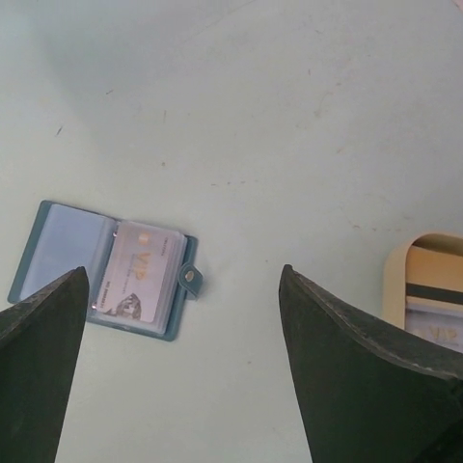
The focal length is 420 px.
If the gripper moves 6 centimetres in the direction it points, is it still short of the tan oval tray at 394,265, or not? -> yes
how far left-right is the tan oval tray at 394,265 relative to the hand
Round it. Write numbers in words. -> twenty centimetres right
